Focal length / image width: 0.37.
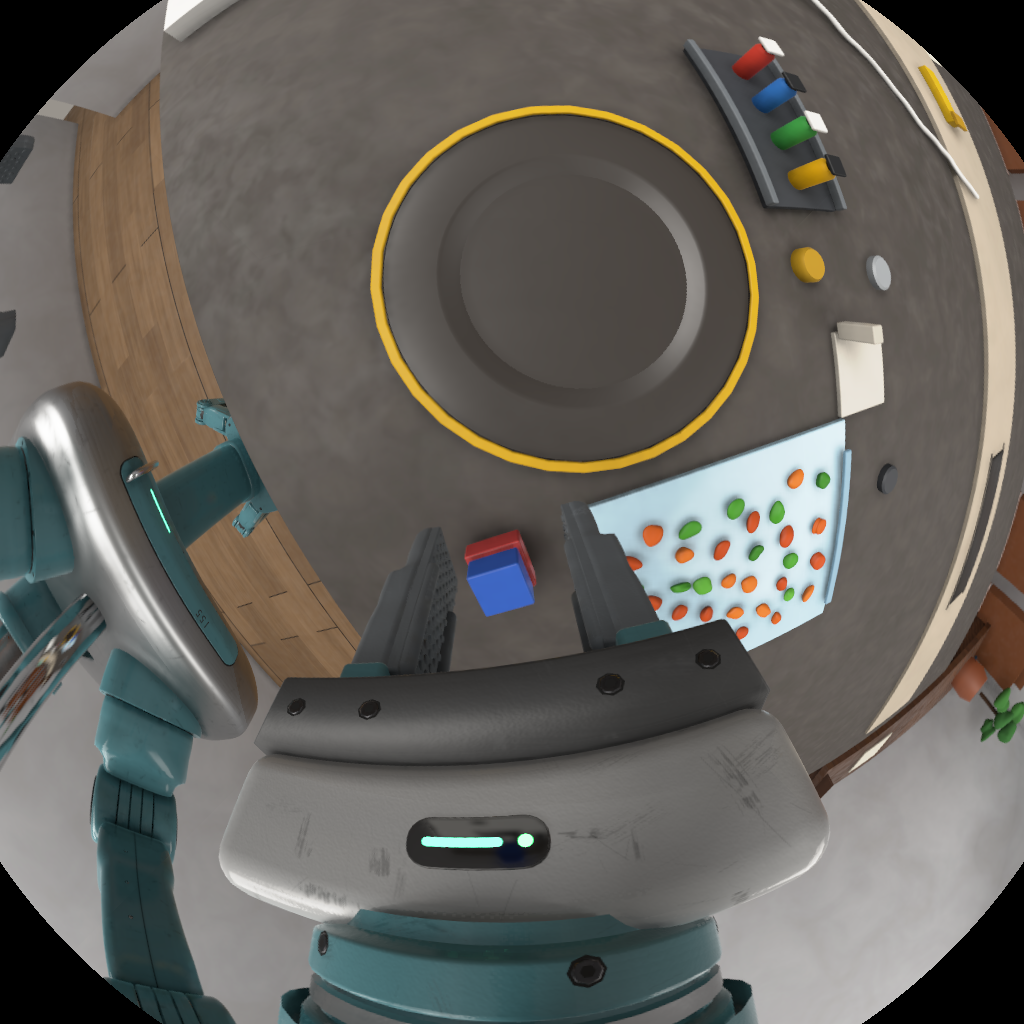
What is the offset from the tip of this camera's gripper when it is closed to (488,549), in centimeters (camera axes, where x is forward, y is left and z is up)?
(16.1, 1.8, -1.8)

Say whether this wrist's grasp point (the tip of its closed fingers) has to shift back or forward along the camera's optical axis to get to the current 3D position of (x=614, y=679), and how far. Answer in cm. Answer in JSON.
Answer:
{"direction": "back", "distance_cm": 9.7}

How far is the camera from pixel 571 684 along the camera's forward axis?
0.058m

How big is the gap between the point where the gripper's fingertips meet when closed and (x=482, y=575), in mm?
144

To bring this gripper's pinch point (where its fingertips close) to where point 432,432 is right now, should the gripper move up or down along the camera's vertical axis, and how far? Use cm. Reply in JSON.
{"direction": "up", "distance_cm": 8.0}

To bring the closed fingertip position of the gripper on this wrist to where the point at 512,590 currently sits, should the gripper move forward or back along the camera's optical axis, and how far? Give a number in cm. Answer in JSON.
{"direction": "forward", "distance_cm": 14.4}

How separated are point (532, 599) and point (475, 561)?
0.187 ft

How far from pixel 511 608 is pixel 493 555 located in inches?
1.85

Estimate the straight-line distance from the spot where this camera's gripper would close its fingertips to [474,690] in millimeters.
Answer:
94

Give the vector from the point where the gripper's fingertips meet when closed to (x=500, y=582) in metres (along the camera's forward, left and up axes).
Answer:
(0.140, 0.007, -0.043)

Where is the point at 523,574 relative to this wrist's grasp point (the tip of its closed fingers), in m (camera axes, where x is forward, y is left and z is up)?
(0.140, -0.011, -0.036)

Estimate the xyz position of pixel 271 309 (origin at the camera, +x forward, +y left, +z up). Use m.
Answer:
(0.246, 0.210, 0.177)

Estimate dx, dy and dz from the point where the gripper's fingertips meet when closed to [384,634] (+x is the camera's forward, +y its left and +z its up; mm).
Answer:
(-61, 32, -19)

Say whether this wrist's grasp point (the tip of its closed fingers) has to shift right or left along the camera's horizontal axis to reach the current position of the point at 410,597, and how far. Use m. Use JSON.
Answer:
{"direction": "left", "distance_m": 0.028}

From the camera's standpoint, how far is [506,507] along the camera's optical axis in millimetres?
334

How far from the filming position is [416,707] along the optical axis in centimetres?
5.8

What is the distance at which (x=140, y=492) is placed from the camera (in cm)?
23.3

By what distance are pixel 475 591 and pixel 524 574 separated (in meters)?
0.042

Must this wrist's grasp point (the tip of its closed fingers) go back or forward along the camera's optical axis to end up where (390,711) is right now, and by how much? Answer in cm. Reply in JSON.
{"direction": "back", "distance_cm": 9.5}

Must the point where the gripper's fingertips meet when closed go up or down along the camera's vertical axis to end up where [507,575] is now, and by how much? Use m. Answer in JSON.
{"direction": "down", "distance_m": 0.036}
